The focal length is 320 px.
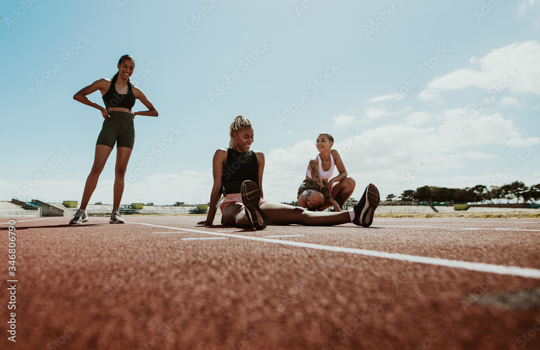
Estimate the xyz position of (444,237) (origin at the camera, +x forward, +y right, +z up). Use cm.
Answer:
(206, 112, -40)

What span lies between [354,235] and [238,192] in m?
2.17

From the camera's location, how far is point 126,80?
4.73 m

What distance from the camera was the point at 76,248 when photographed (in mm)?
1754

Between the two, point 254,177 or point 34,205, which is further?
point 34,205

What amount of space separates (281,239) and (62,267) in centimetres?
121

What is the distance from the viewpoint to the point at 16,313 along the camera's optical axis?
81cm

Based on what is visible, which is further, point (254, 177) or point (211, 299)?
point (254, 177)

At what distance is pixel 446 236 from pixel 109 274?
6.60ft

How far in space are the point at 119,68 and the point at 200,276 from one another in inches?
176

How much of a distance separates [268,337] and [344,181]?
5.09 m

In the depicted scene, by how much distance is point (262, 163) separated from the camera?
4.54 meters

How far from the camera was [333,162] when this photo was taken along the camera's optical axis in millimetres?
6008

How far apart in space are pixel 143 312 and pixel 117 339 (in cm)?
12

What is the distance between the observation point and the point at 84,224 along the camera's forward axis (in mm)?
4402

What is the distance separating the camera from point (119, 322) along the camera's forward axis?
2.41ft

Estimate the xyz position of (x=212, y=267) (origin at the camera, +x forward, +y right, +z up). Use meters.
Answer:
(1.21, -0.22, -0.35)

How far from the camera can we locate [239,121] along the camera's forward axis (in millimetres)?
4312

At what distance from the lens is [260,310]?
0.76 metres

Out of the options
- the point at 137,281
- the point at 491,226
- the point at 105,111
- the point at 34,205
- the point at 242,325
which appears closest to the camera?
the point at 242,325

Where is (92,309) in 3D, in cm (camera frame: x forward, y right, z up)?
(81, -45, -34)

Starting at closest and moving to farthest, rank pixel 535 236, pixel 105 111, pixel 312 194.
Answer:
pixel 535 236, pixel 105 111, pixel 312 194

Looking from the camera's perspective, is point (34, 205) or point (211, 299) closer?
point (211, 299)
